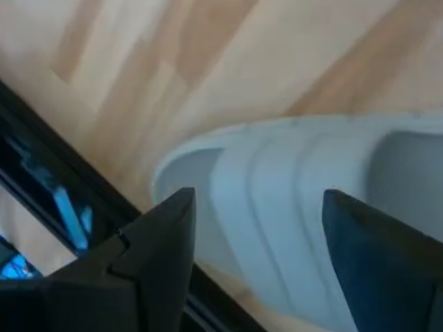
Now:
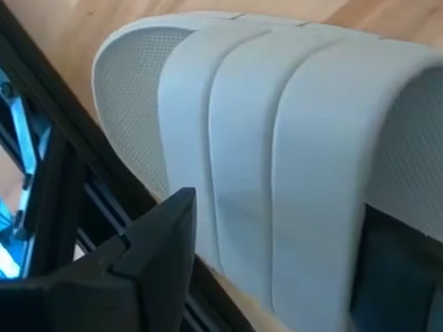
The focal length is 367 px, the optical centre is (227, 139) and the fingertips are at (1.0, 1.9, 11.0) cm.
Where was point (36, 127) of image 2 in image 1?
[77, 210]
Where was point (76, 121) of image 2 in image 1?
[112, 202]
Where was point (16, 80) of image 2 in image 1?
[57, 175]
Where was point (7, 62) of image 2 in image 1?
[49, 162]
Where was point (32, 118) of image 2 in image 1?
[75, 203]
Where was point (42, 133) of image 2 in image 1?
[85, 214]
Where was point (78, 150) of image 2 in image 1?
[113, 223]
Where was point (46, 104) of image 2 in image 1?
[85, 191]
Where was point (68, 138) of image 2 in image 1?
[107, 216]
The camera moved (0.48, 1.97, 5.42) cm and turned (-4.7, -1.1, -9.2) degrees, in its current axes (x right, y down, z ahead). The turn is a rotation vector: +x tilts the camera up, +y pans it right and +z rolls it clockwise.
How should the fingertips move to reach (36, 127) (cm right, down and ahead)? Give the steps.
In image 1: (77, 210)
Lens distortion: small
Corrected for the turn = (77, 210) rotated by (4.7, 1.1, 9.2) degrees = (80, 155)
Shift in x = 80 - 36 = 44 px
Pixels from centre = 80 - 227 = -147 px
Depth = (focal length * move right - pixels from centre * move ahead) / shift = (367 * 0.48 - (-147) * 5.42) / 44 = (176.16 - (-796.74)) / 44 = 972.9 / 44 = 22.1 cm
Right of the camera = (x - centre x) * depth / focal length = (36 - 227) * 22.1 / 367 = -11.5 cm
Down from the camera = (y - centre y) * depth / focal length = (127 - 139) * 22.1 / 367 = -0.7 cm
Offset = (right, down, depth) - fingertips = (-11.5, -0.7, 22.1) - (1.0, 1.9, 11.0) = (-12.5, -2.6, 11.1) cm
If I closed now, would that point be between the fingertips? no
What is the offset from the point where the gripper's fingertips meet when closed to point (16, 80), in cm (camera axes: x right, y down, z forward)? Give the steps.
In image 1: (57, 175)
Lens distortion: small
Corrected for the turn = (57, 175) rotated by (4.7, 1.1, 9.2) degrees = (65, 118)
Shift in x = 65 - 16 = 49 px
Pixels from centre = 65 - 227 = -162 px
Depth = (focal length * move right - pixels from centre * move ahead) / shift = (367 * 0.48 - (-162) * 5.42) / 49 = (176.16 - (-878.04)) / 49 = 1054.2 / 49 = 21.5 cm
Right of the camera = (x - centre x) * depth / focal length = (16 - 227) * 21.5 / 367 = -12.4 cm
Down from the camera = (y - centre y) * depth / focal length = (80 - 139) * 21.5 / 367 = -3.5 cm
Offset = (right, down, depth) - fingertips = (-12.4, -3.5, 21.5) - (1.0, 1.9, 11.0) = (-13.4, -5.4, 10.5) cm
If I closed now, would that point be between the fingertips? no
